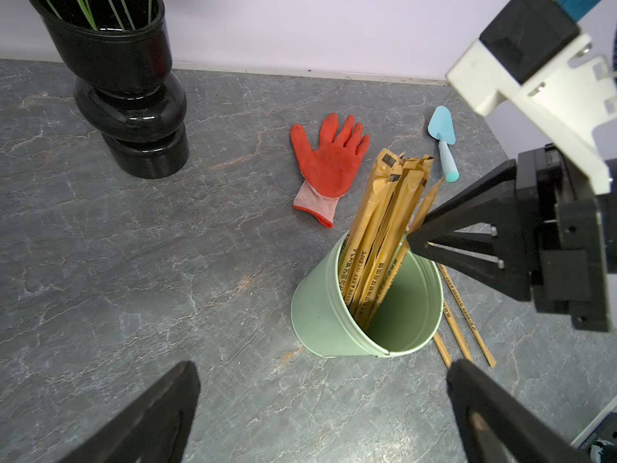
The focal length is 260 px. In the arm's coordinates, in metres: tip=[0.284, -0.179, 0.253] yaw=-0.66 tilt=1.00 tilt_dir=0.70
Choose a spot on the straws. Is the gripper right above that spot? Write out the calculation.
Straws: pixel (381, 224)
Going straight down, the gripper lands at: (250, 378)
Gap right in the picture: about 0.066 m
Gap up in the picture: about 0.096 m
Picture right, in the arm's axes = (cos(yaw), sin(yaw)) = (cos(-0.66), sin(-0.66)) = (0.790, -0.613)
Picture up, in the arm's axes = (-sin(yaw), cos(yaw)) = (0.613, 0.790)
Move = gap right * picture right + gap up * picture up = 0.066 * (0.790, -0.613) + 0.096 * (0.613, 0.790) = (0.111, 0.035) m
Goal = tip + move = (0.284, -0.179) + (0.111, 0.035) = (0.395, -0.144) m
Length of the move = sqrt(0.111^2 + 0.035^2) = 0.116 m
Lined up (within 0.02 m)? 0.116 >= 0.02, so no
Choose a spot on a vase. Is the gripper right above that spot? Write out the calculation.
Vase: pixel (132, 116)
Going straight down, the gripper lands at: (250, 378)
Gap right in the picture: about -0.158 m
Gap up in the picture: about 0.223 m
Picture right, in the arm's axes = (cos(yaw), sin(yaw)) = (cos(-0.66), sin(-0.66)) = (0.790, -0.613)
Picture up, in the arm's axes = (-sin(yaw), cos(yaw)) = (0.613, 0.790)
Move = gap right * picture right + gap up * picture up = -0.158 * (0.790, -0.613) + 0.223 * (0.613, 0.790) = (0.012, 0.273) m
Goal = tip + move = (0.284, -0.179) + (0.012, 0.273) = (0.296, 0.094) m
Length of the move = sqrt(0.012^2 + 0.273^2) = 0.273 m
Lined up (within 0.02 m)? 0.273 >= 0.02, so no
